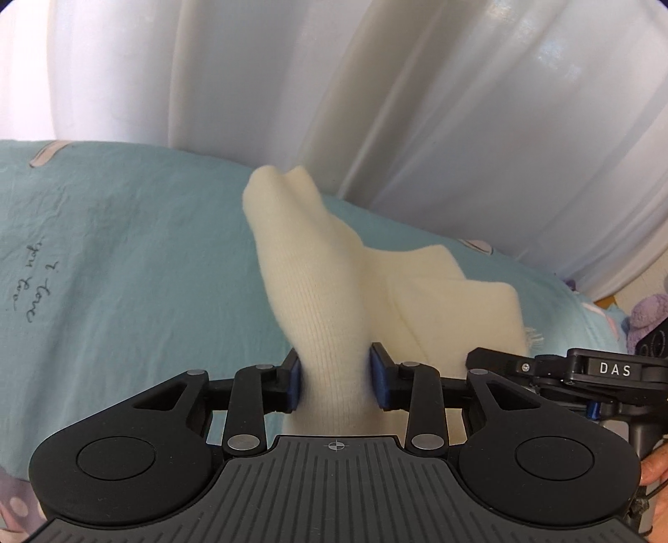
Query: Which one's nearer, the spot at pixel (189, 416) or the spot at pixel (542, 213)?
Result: spot at pixel (189, 416)
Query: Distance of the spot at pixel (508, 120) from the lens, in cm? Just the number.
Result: 34.1
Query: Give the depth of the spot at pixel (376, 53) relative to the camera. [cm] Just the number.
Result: 25.9
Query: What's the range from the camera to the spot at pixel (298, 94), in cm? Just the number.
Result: 31.1
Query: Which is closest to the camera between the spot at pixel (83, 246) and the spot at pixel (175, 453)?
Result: spot at pixel (175, 453)
